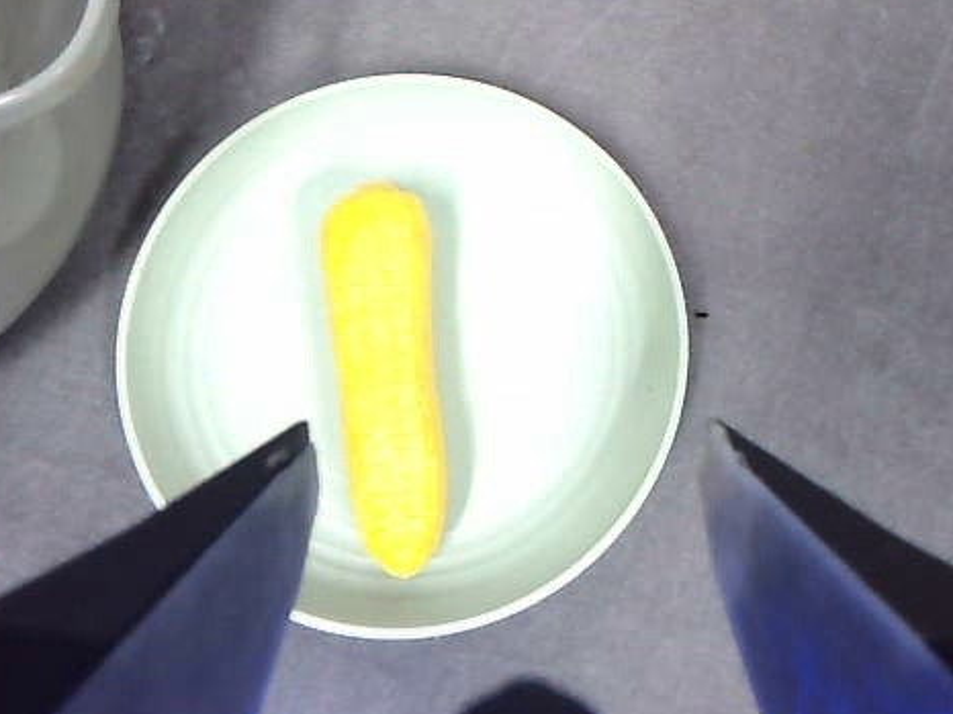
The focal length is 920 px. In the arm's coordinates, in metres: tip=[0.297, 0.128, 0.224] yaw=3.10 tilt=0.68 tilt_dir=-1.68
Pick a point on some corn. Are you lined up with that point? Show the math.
Corn: pixel (377, 230)
Where the gripper would land, going straight down: (475, 516)
Gap right in the image ≈ -0.038 m
Gap up in the image ≈ 0.096 m
Image right, in the arm's axes = (cos(yaw), sin(yaw)) = (cos(3.10), sin(3.10)) = (-0.999, 0.042)
Image up, in the arm's axes = (-sin(yaw), cos(yaw)) = (-0.042, -0.999)
Move = gap right × image right + gap up × image up = -0.038 × (-0.999, 0.042) + 0.096 × (-0.042, -0.999) = (0.034, -0.098) m
Goal = tip + move = (0.297, 0.128) + (0.034, -0.098) = (0.331, 0.030) m
Distance to move = √(0.034² + (-0.098)²) = 0.104 m
Lined up (within 0.02 m)? 0.104 ≥ 0.02, so no
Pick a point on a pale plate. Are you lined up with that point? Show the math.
Pale plate: pixel (559, 299)
Where the gripper would land, going straight down: (475, 516)
Gap right in the image ≈ 0.031 m
Gap up in the image ≈ 0.081 m
Image right, in the arm's axes = (cos(yaw), sin(yaw)) = (cos(3.10), sin(3.10)) = (-0.999, 0.042)
Image up, in the arm's axes = (-sin(yaw), cos(yaw)) = (-0.042, -0.999)
Move = gap right × image right + gap up × image up = 0.031 × (-0.999, 0.042) + 0.081 × (-0.042, -0.999) = (-0.034, -0.080) m
Goal = tip + move = (0.297, 0.128) + (-0.034, -0.080) = (0.263, 0.048) m
Distance to move = √((-0.034)² + (-0.080)²) = 0.087 m
Lined up (within 0.02 m)? 0.087 ≥ 0.02, so no
